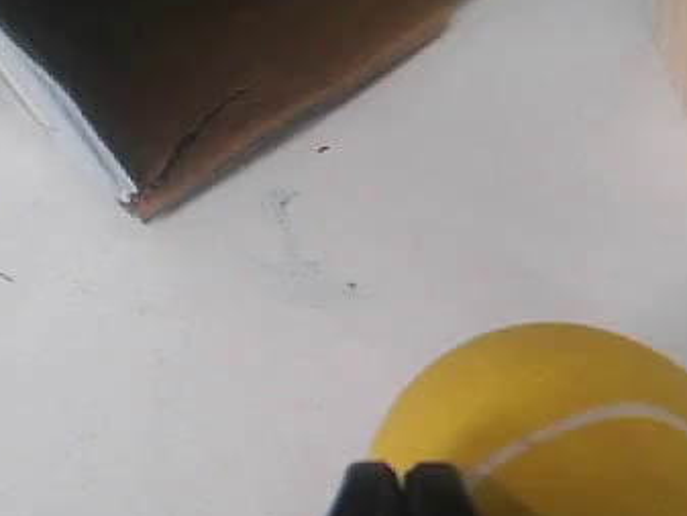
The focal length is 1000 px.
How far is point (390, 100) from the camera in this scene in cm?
26.4

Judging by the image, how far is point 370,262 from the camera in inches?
8.88

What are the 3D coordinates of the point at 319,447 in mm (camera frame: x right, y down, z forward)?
(-5, 37, 194)

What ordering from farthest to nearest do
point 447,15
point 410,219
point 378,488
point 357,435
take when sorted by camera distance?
point 447,15 → point 410,219 → point 357,435 → point 378,488

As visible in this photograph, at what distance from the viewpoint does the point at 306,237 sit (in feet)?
0.78

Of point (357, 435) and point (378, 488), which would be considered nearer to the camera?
point (378, 488)

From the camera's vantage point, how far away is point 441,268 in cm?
22.0

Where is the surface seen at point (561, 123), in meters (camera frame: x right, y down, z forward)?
(0.053, -0.033, 0.242)

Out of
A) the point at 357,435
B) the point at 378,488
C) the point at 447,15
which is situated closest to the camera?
the point at 378,488

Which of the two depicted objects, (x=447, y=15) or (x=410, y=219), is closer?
(x=410, y=219)

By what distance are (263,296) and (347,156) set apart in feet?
0.16

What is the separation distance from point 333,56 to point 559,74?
2.44 inches

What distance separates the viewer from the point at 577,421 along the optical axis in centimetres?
12.1

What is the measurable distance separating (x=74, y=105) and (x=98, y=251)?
0.04 metres

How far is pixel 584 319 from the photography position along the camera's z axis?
0.20 meters

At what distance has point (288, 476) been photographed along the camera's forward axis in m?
0.19

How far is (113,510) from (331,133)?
4.40 inches

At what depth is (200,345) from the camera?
0.723ft

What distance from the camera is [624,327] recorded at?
197mm

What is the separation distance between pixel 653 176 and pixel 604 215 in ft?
0.05

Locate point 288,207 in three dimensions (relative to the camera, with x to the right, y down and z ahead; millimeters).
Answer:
(-13, -12, 245)

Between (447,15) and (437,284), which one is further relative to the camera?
(447,15)

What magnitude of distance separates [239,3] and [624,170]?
137mm
